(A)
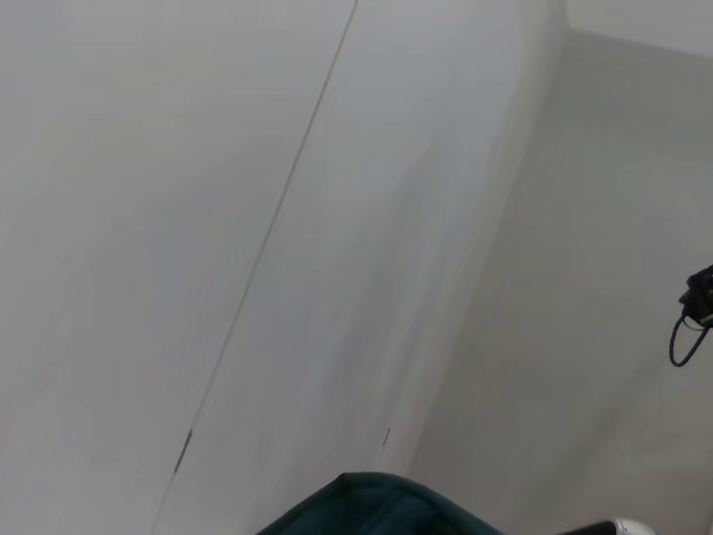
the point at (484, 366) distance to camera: 1.66 metres
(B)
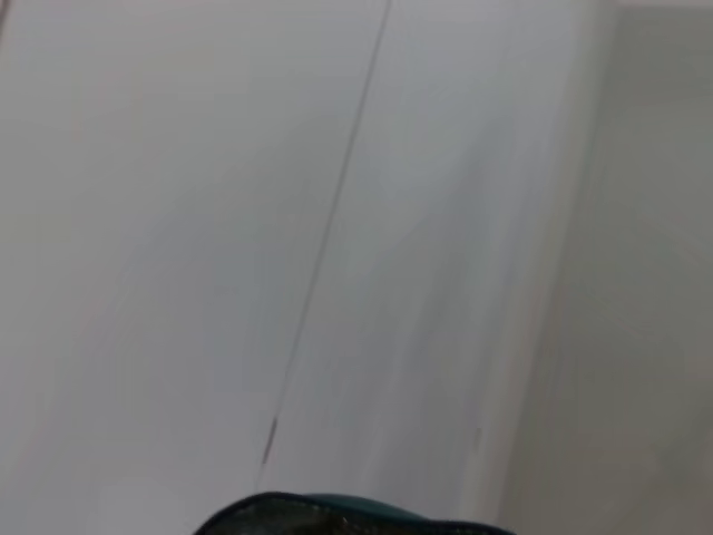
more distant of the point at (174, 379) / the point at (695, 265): the point at (695, 265)
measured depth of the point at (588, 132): 1.61 metres
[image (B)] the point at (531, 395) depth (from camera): 1.62 metres
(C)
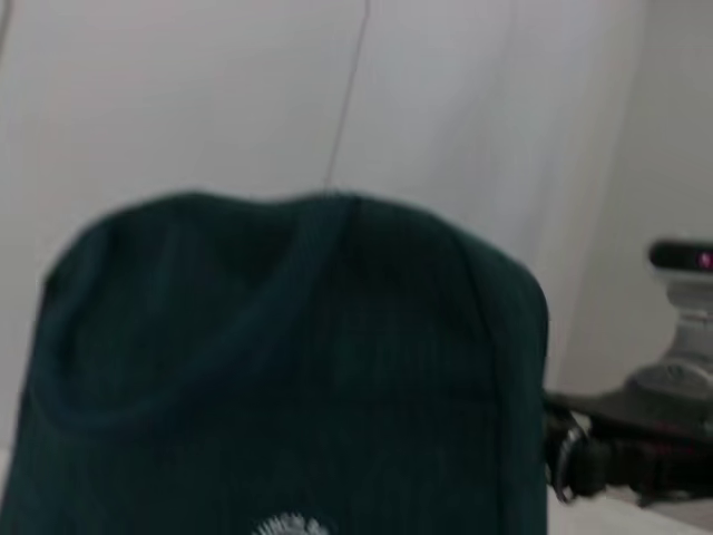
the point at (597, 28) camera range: 1.37 metres
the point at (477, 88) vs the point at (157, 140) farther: the point at (477, 88)
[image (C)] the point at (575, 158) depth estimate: 1.42 metres
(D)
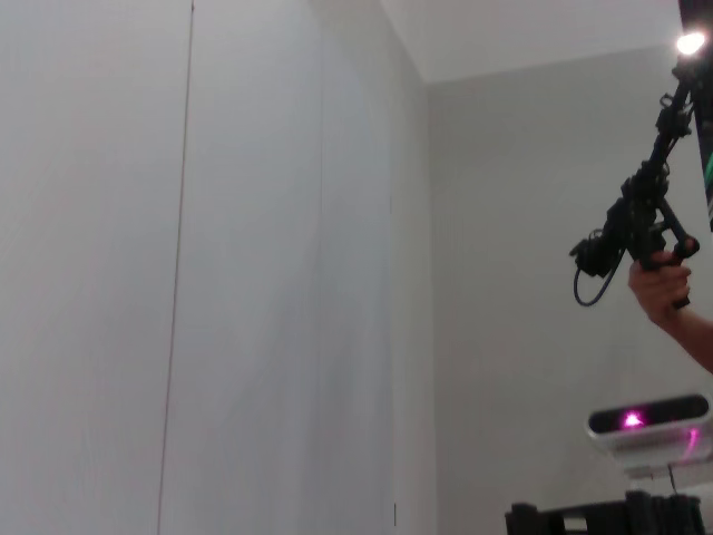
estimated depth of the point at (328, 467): 1.02 metres
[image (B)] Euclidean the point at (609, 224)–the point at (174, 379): 1.34 metres
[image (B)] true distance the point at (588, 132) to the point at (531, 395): 0.64 metres
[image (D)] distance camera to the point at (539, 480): 1.56 metres
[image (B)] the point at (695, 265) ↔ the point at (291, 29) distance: 1.29 metres
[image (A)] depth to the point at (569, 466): 1.58 metres
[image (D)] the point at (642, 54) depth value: 1.69 metres
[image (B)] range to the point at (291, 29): 0.56 metres
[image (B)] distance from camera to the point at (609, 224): 1.61 metres
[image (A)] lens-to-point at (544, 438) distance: 1.60 metres
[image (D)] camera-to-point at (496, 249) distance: 1.69 metres
